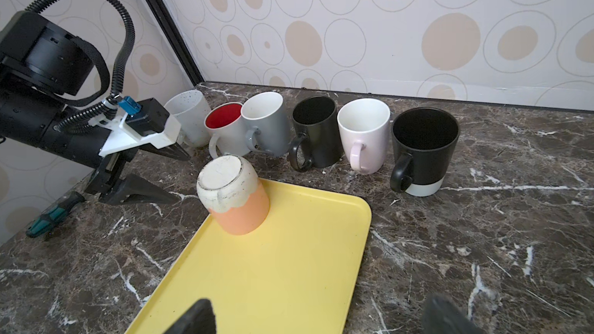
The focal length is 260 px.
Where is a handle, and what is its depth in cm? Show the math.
Location: (401, 180)
Endpoints: (401, 155), (401, 191)
Span in the image = 191 − 155 = 36 px
Actual span ≈ 4.7 cm
Distance = focal length × actual span / span in the image = 260 × 4.7 / 36 = 33.9 cm
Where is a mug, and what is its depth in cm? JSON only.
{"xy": [424, 129], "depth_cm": 39.5}
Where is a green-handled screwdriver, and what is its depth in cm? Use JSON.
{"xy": [53, 215], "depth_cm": 50.8}
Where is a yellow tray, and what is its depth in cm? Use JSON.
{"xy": [276, 277], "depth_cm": 35.7}
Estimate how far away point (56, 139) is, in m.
0.289
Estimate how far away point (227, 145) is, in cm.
51.7
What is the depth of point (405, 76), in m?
0.593
